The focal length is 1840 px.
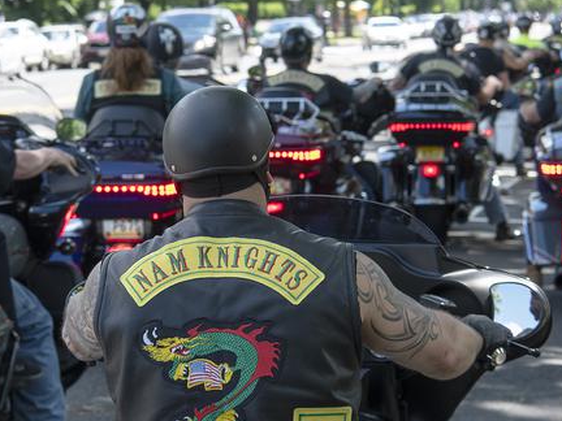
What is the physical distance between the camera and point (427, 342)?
3392 mm

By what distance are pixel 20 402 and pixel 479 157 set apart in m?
6.50

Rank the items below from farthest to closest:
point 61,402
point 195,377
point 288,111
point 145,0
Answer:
point 145,0
point 288,111
point 61,402
point 195,377

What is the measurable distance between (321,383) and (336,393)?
5cm

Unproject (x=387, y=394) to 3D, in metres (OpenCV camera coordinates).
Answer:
(0.23, 0.40, 4.00)

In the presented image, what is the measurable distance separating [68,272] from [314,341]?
13.7 ft

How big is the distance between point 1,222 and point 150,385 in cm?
379

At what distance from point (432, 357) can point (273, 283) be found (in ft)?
1.38

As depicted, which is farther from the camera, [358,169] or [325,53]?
[325,53]

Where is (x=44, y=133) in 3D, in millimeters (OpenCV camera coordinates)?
(-1046, -343, 8109)

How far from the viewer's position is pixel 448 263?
4.08 m

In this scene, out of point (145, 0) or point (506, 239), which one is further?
point (145, 0)

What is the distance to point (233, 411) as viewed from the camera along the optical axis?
123 inches

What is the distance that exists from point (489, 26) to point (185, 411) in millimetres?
13779

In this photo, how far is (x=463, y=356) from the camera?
345cm

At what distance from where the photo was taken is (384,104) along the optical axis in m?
12.2

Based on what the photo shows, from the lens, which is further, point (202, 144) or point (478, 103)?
point (478, 103)

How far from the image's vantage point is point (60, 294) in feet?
23.8

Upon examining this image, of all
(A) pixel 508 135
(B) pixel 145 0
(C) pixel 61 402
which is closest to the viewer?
(C) pixel 61 402

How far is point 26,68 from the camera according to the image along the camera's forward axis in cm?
4845

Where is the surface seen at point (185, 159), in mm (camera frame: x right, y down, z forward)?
(-171, -92, 3288)

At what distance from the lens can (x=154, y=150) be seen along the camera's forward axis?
912 cm

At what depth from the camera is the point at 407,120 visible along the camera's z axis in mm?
12069
